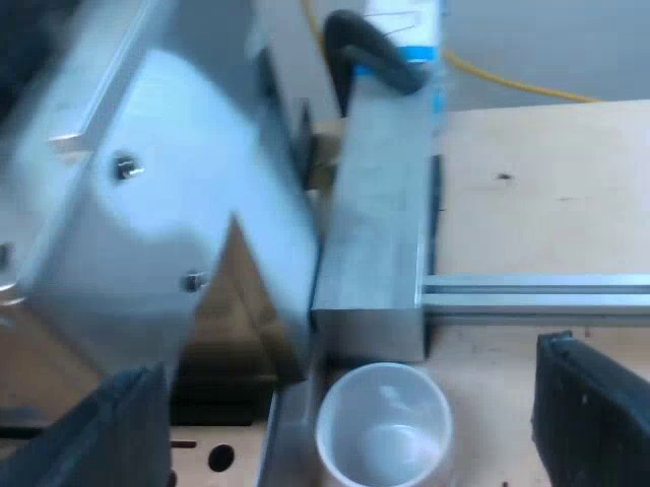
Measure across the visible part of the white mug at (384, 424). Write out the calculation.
True size ~ 8.2 cm
Opposite edges: (317, 424), (453, 424)
Size in the image = 453 - 317 = 136 px
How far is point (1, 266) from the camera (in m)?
0.180
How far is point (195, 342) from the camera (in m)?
0.429
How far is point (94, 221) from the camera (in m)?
0.210
